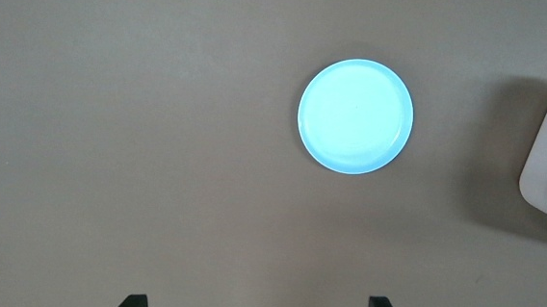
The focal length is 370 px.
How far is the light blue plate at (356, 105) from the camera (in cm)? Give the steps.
Actual span ~ 18.6 cm
Edges: (298, 116), (412, 116)
Span in pixels = 412 - 298 = 114 px
Depth = focal length * actual span / span in pixels = 370 * 18.6 / 114 = 60.4 cm
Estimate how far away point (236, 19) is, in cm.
60.3
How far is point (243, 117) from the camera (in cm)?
63.5
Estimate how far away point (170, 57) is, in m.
0.621
